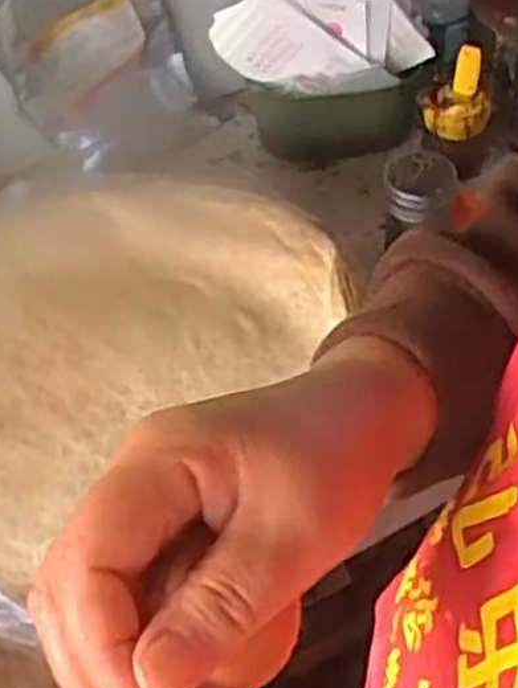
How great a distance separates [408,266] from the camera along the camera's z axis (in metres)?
0.36

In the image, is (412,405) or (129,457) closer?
(129,457)

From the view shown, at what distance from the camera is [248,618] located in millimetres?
250

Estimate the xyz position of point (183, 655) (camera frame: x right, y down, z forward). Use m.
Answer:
(-0.017, 0.075, 0.242)

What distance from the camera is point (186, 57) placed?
1.05 m

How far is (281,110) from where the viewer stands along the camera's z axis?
96.0cm

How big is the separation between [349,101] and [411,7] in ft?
0.44

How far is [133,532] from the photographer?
9.99 inches

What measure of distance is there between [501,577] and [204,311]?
545 mm

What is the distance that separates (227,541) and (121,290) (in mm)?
602

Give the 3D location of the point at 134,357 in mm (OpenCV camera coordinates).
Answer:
(-97, 10, 785)

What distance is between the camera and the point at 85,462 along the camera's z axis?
730 mm

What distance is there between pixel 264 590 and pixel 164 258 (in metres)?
0.63

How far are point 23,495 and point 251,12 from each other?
490 millimetres

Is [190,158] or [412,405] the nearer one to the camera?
[412,405]

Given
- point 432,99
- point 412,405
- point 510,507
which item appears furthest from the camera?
point 432,99

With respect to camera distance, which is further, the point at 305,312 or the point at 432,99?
the point at 432,99

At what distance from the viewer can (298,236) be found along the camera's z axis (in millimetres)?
830

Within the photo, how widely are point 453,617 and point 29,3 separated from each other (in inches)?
30.39

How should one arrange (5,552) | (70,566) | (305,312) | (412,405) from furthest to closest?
(305,312) → (5,552) → (412,405) → (70,566)

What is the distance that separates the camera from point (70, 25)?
958mm

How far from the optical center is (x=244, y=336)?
789mm

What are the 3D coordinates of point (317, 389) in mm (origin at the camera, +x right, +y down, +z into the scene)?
(19, 14, 310)
